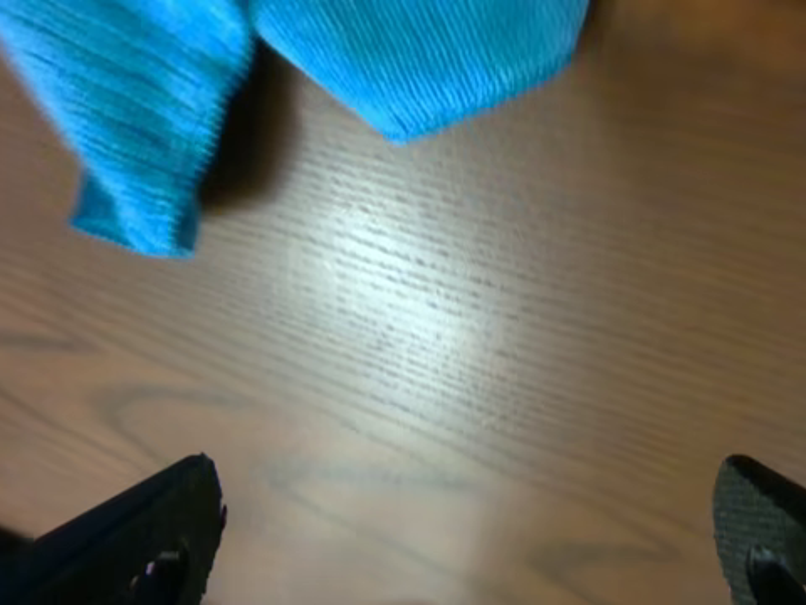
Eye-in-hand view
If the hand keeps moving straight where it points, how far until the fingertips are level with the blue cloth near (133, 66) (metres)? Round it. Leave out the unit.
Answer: 0.09
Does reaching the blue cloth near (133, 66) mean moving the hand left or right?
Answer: left
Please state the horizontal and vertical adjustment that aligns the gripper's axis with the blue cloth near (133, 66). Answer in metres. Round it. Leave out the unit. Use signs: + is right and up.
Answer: (-0.09, 0.07)
